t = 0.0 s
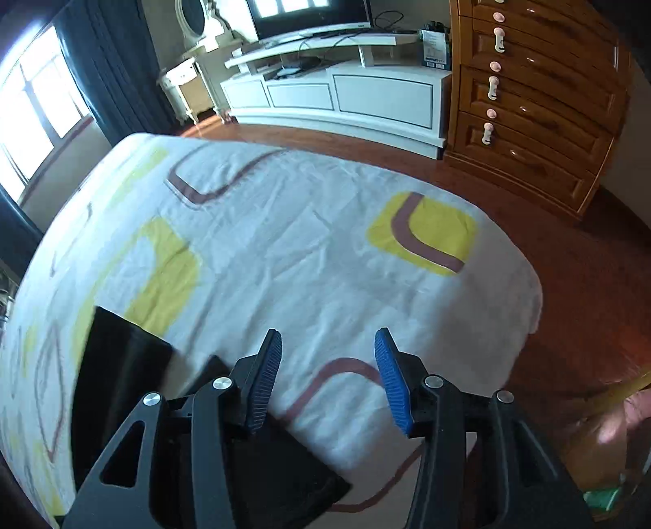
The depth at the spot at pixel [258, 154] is 331 mm.
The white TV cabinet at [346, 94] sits 927 mm from the camera.
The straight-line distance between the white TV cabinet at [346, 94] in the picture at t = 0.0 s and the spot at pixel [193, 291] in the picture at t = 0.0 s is 1120 mm.
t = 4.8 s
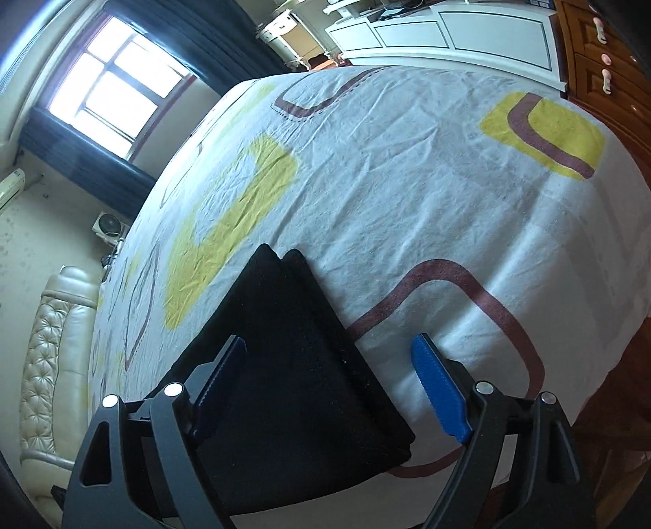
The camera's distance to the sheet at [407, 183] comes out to 142 mm.
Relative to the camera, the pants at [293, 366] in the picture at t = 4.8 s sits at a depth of 130 mm.
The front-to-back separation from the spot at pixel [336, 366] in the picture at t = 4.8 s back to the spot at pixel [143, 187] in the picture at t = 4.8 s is 2105 mm.
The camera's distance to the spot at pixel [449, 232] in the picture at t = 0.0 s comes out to 198 mm.
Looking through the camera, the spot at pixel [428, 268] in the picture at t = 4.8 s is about 115 mm away.
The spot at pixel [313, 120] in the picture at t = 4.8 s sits 250 mm from the camera.
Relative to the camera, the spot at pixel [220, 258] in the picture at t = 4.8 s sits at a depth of 237 mm.
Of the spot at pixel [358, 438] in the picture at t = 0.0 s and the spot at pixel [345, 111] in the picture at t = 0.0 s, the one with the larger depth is the spot at pixel [345, 111] in the picture at t = 0.0 s.
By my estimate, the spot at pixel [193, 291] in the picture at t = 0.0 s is 215 mm from the camera.
